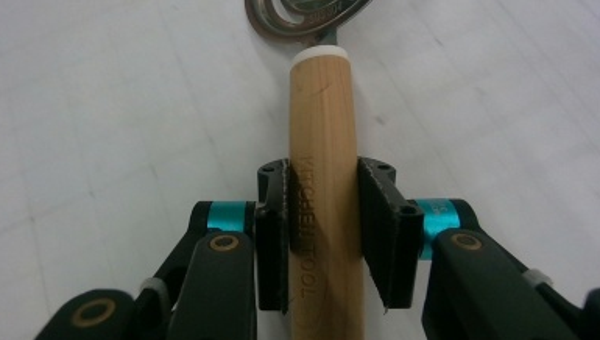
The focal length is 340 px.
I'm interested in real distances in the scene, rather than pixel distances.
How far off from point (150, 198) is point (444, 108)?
0.109 metres

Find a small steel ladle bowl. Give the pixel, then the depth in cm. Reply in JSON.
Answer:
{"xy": [309, 8], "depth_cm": 12.8}

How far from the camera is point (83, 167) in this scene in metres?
0.123

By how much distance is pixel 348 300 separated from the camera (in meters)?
0.078

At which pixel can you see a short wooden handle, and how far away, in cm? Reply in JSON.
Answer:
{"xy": [324, 128], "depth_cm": 8.8}

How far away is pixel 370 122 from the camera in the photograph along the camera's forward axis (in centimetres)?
12.2

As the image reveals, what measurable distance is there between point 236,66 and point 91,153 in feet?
0.211

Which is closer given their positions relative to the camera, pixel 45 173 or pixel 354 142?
pixel 354 142

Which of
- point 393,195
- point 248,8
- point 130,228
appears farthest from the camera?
point 248,8

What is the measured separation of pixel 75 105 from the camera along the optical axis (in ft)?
0.432

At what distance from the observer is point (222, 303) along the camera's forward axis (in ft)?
0.157

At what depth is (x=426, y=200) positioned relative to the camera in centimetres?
7.7

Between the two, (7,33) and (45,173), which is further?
(7,33)

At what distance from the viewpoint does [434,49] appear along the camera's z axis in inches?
5.09

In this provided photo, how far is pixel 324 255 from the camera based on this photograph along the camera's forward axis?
79 millimetres

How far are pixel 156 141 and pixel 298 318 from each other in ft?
0.275

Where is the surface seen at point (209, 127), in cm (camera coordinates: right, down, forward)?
(-3.4, -1.6, 12.5)

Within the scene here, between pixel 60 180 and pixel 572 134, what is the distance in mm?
182

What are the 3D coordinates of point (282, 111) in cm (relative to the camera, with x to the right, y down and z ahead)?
(-0.6, -2.1, 12.5)
